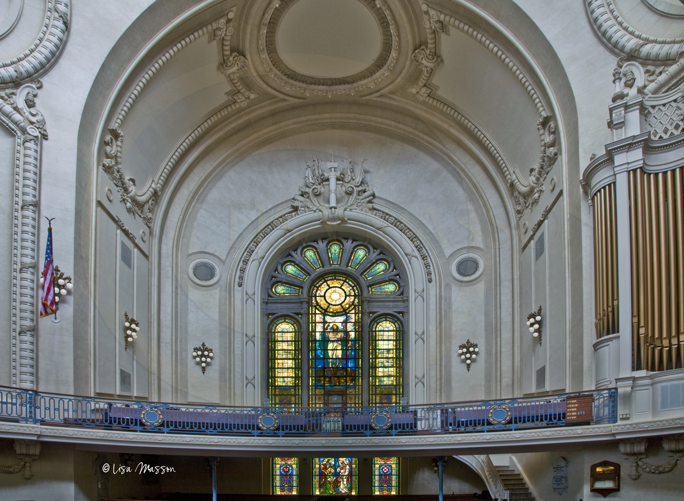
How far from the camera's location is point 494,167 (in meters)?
22.5

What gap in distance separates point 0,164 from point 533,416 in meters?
12.6

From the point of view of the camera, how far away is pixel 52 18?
1706 centimetres

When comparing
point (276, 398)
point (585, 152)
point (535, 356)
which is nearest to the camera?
point (585, 152)

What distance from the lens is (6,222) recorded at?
1574cm

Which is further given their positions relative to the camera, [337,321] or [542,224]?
[337,321]

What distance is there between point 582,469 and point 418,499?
5.04 m

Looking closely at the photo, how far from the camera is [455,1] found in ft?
62.6

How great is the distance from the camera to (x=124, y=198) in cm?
1973

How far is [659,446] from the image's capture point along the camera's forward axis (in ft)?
46.0

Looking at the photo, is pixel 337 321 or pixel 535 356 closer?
pixel 535 356

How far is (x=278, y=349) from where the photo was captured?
23672 millimetres

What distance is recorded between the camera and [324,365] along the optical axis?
23453 mm

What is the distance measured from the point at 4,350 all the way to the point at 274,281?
10.2 meters

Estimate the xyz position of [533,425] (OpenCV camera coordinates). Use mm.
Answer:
(4118, 3751, 16203)

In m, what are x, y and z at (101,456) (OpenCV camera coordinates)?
(-5.39, 4.61, 16.88)

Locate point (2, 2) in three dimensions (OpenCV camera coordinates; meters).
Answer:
(-7.57, -5.53, 16.83)

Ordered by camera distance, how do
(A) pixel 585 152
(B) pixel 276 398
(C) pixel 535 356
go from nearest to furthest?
(A) pixel 585 152 < (C) pixel 535 356 < (B) pixel 276 398

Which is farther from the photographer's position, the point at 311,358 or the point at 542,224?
the point at 311,358

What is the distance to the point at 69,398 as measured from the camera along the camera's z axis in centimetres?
1573

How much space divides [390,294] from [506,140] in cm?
611

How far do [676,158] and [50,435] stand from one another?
44.1 ft

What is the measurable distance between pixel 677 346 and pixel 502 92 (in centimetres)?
887
